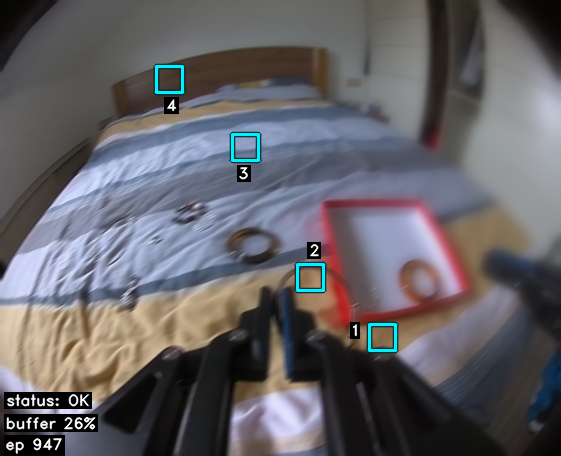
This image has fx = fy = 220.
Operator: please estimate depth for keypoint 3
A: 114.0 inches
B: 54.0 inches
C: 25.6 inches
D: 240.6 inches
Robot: C
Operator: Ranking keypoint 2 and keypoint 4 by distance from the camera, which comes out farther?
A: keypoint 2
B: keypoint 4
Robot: B
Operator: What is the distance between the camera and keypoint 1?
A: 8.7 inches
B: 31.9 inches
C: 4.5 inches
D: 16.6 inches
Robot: A
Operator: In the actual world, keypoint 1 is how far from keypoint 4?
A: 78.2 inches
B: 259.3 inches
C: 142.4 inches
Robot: A
